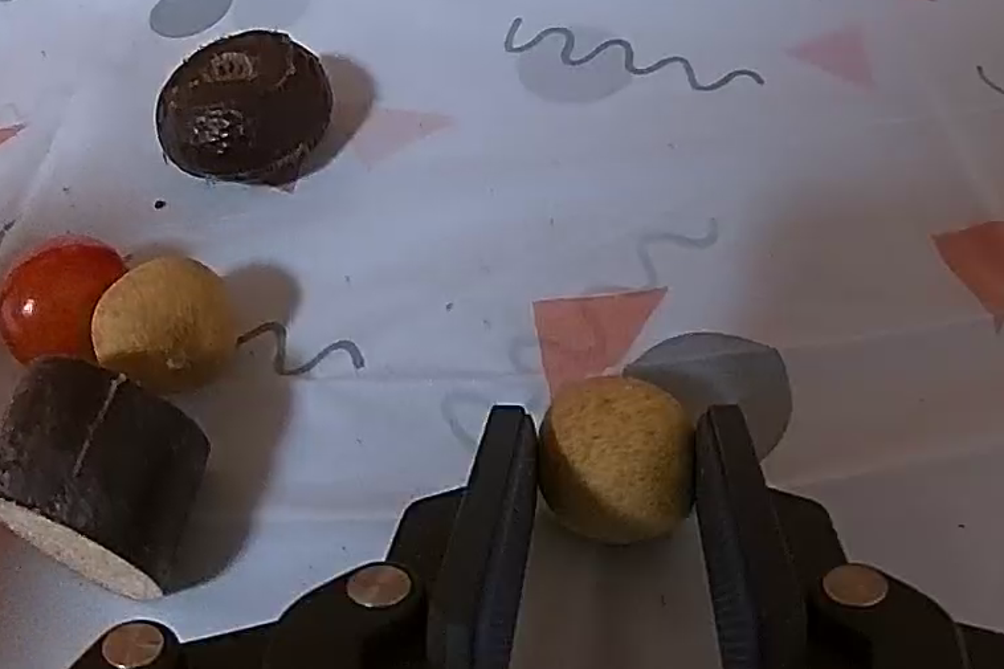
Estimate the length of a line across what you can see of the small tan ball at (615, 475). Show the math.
Real size: about 2.5 cm
Endpoints: (615, 376), (615, 542)
Size in the image = 542 - 376 = 166 px
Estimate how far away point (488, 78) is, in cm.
20.1
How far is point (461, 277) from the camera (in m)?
0.16
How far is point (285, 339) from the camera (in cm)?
14.7
